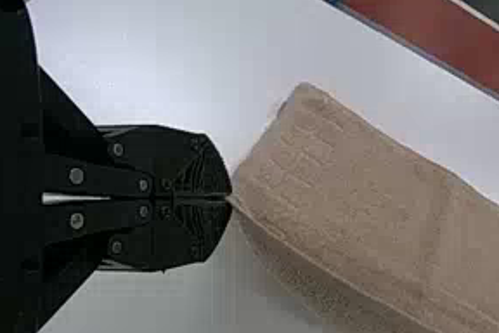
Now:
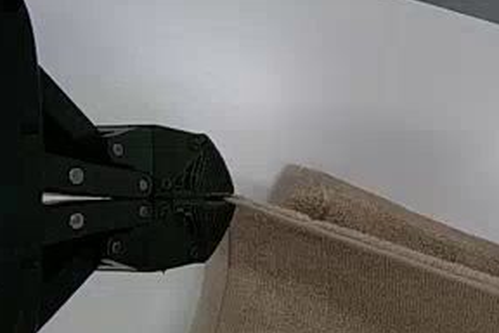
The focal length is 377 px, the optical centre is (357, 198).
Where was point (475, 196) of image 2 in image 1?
[405, 131]
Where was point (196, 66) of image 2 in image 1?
[248, 24]
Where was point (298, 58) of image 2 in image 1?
[309, 38]
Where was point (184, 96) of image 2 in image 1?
[241, 36]
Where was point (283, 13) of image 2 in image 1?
[300, 12]
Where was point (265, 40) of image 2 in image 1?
[290, 23]
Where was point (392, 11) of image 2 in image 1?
[362, 31]
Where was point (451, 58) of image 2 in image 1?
[394, 64]
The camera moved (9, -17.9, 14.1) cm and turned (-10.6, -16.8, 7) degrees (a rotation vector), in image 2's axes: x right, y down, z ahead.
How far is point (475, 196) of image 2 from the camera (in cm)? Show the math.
Match in image 1: (405, 131)
Lens distortion: small
Without the rotation = (405, 131) rotated by (10.6, 16.8, -7) degrees = (517, 32)
Shift in y = 32 − 196 = -164 px
Pixels from centre = 32 − 198 = -166 px
Depth = (focal length × move down − pixels from centre × move ahead) / shift = (377 × (-17.9) − (-166) × 14.1) / (-164) = (-6748.3 − (-2340.6)) / (-164) = -4407.7 / (-164) = 26.9 cm
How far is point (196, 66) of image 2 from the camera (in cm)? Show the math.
Match in image 1: (248, 24)
Lens distortion: small
Without the rotation = (248, 24) rotated by (10.6, 16.8, -7) degrees = (331, -49)
Shift in x = 331 − 196 = 135 px
Pixels from centre = 331 − 357 = -26 px
Depth = (focal length × move right − pixels from centre × move ahead) / shift = (377 × 9 − (-26) × 14.1) / 135 = (3393 − (-366.6)) / 135 = 3759.6 / 135 = 27.8 cm
